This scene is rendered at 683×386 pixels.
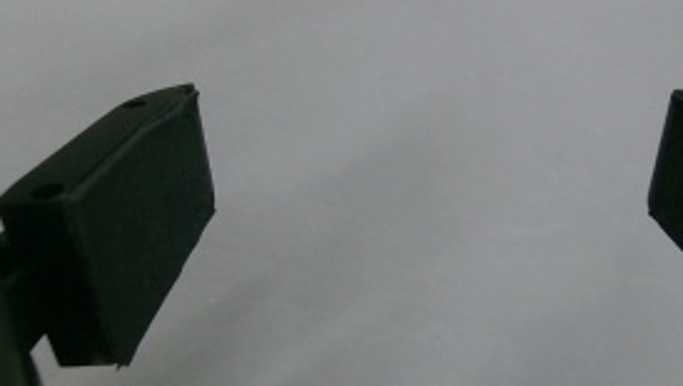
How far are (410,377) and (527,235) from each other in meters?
0.059

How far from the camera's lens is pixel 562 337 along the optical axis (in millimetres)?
157

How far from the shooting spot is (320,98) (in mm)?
178

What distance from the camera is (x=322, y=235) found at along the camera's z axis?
0.159 meters

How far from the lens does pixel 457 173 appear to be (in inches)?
6.89

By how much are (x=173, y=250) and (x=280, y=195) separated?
73 mm

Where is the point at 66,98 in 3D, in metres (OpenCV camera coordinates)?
(-0.078, -0.027, 0.163)

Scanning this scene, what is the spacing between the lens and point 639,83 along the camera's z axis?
0.676 ft

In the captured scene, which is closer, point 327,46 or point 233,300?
point 233,300

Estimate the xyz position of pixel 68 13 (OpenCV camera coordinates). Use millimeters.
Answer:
(-84, -56, 176)

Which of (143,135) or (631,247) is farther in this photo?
(631,247)

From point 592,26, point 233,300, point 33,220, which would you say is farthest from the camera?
point 592,26

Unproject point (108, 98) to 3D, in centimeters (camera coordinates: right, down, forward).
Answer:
(-6.8, -2.8, 16.6)

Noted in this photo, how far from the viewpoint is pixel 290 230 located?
0.158 metres

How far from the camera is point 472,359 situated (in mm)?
150

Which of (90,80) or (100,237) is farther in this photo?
(90,80)

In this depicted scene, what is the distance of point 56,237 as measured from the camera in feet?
0.223

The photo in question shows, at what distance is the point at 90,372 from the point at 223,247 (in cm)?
4.1

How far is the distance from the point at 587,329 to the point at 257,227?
0.338 ft

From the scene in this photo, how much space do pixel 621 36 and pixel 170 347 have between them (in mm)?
206

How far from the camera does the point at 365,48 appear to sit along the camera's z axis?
19.0cm

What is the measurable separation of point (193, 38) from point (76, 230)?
0.413 feet

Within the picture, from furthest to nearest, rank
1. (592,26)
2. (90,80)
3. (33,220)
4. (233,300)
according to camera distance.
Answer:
1. (592,26)
2. (90,80)
3. (233,300)
4. (33,220)
